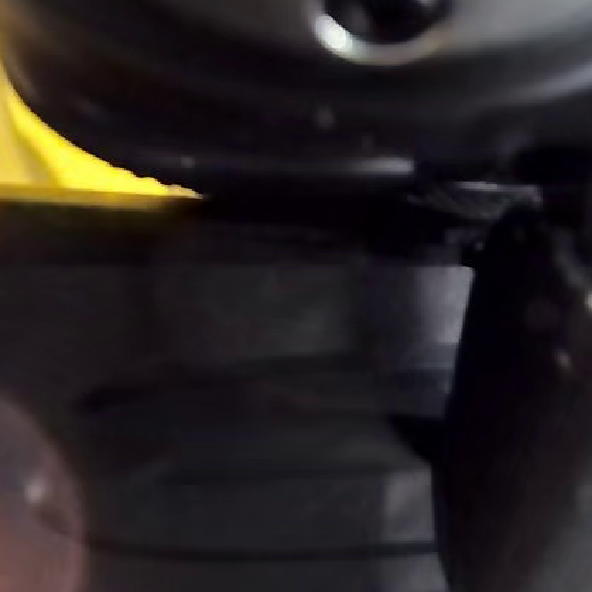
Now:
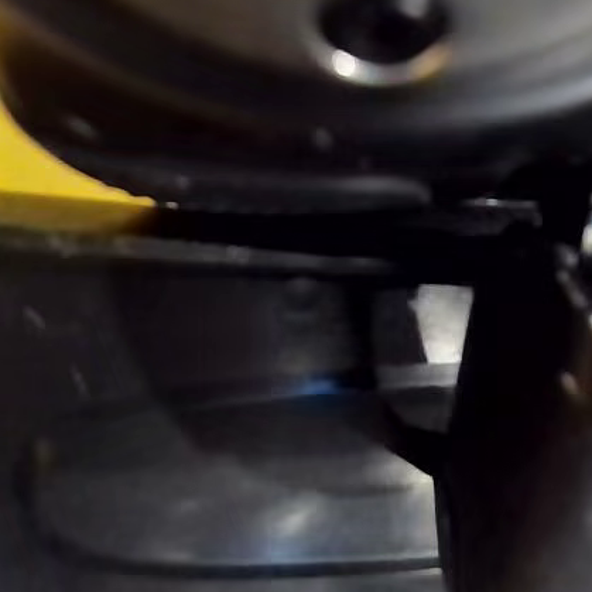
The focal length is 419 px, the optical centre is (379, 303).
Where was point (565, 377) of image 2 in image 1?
on the gripper
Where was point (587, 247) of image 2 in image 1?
moved
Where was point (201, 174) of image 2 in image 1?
on the gripper
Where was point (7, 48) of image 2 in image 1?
on the gripper
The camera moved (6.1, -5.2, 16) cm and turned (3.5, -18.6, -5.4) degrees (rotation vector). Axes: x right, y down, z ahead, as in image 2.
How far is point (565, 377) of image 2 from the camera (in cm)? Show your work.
Match in image 1: it moves with the camera, so can't triangulate
Depth by eye ≈ 5.1 cm
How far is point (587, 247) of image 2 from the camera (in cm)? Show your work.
Match in image 1: it moved, so can't triangulate
Depth by eye ≈ 5.1 cm
